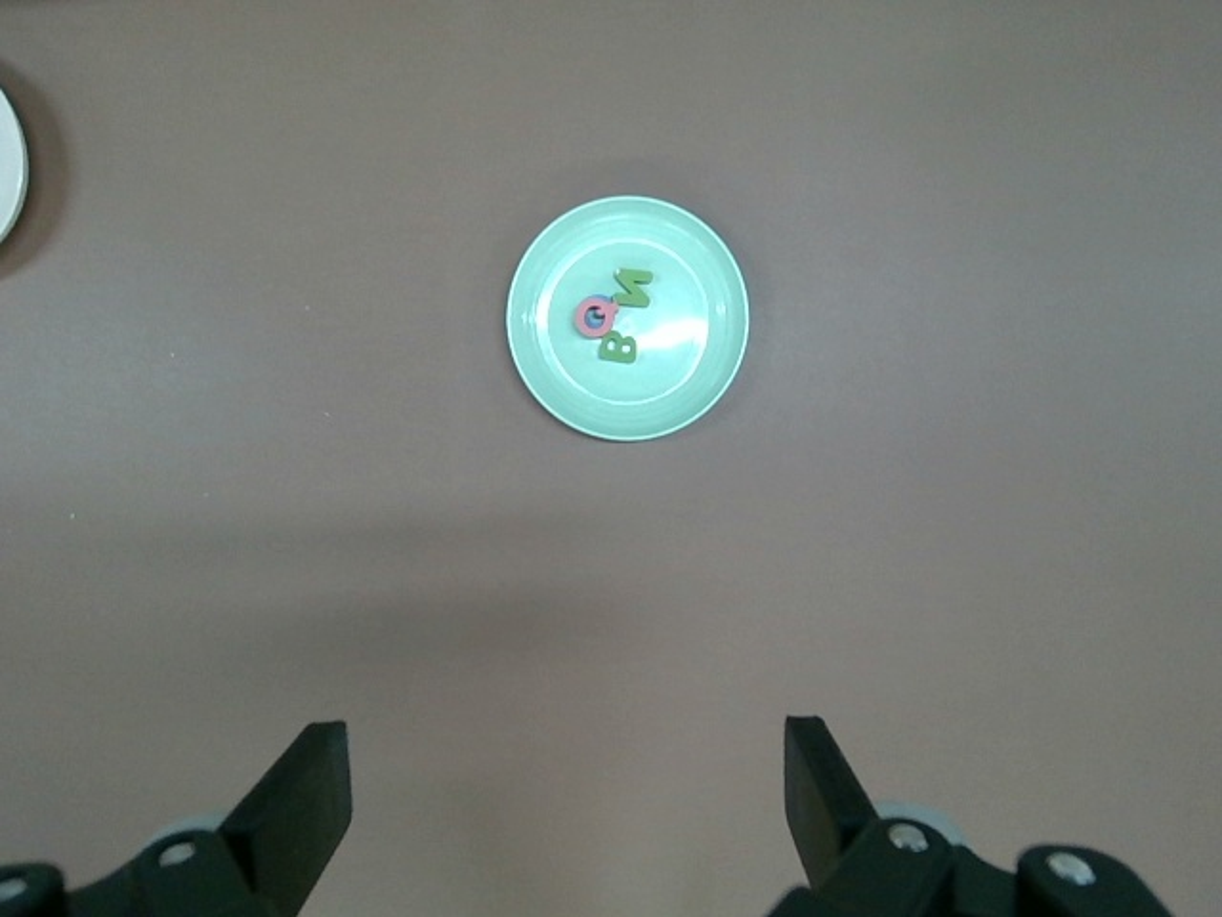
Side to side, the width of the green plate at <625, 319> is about twenty centimetres.
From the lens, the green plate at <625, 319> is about sixty-two centimetres away.
